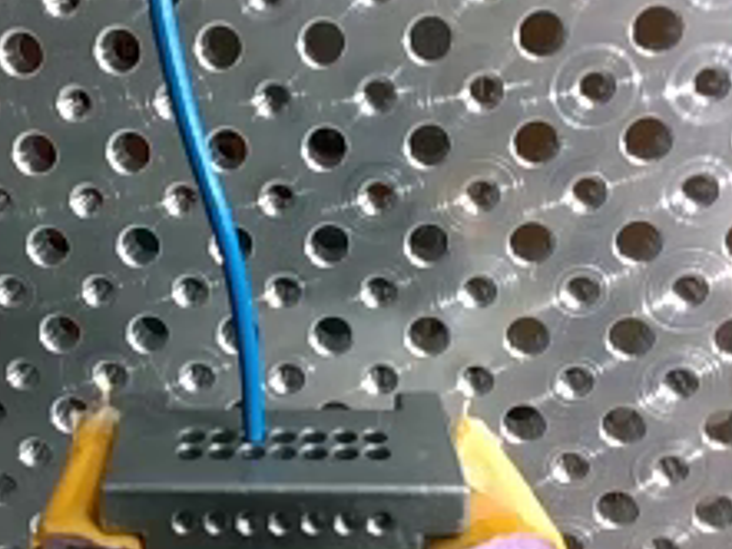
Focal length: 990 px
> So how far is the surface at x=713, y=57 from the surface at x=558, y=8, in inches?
1.2 in.
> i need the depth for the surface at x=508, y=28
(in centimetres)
18.9 cm.
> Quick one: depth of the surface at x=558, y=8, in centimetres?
18.8 cm.
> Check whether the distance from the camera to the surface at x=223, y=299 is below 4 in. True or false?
False.
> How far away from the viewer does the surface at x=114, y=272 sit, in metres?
0.208 m.
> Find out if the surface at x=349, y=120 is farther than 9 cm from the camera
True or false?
True.
